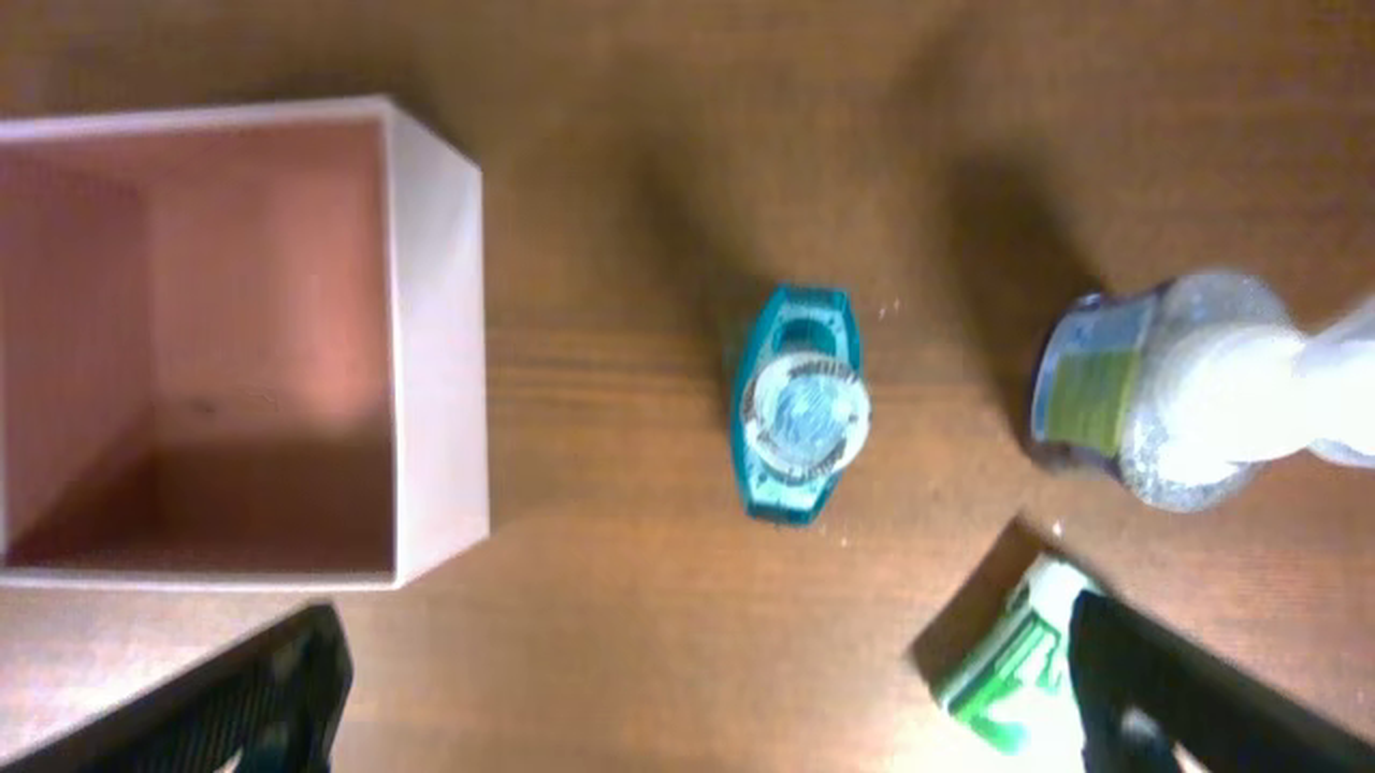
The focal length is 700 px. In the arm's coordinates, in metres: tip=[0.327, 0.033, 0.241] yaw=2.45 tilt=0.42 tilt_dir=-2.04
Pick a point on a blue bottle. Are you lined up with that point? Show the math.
Blue bottle: pixel (800, 396)
Spot straight below the gripper: (733, 446)
Gap right in the image ≈ 0.020 m
Gap up in the image ≈ 0.031 m
Image right, in the arm's axes = (cos(yaw), sin(yaw)) = (cos(2.45), sin(2.45)) = (-0.770, 0.638)
Image up, in the arm's axes = (-sin(yaw), cos(yaw)) = (-0.638, -0.770)
Move = gap right × image right + gap up × image up = 0.020 × (-0.770, 0.638) + 0.031 × (-0.638, -0.770) = (-0.035, -0.011) m
Target = tip + move = (0.327, 0.033) + (-0.035, -0.011) = (0.292, 0.022) m
Length of the move = √((-0.035)² + (-0.011)²) = 0.037 m
Lined up (within 0.02 m)? 0.037 ≥ 0.02, so no
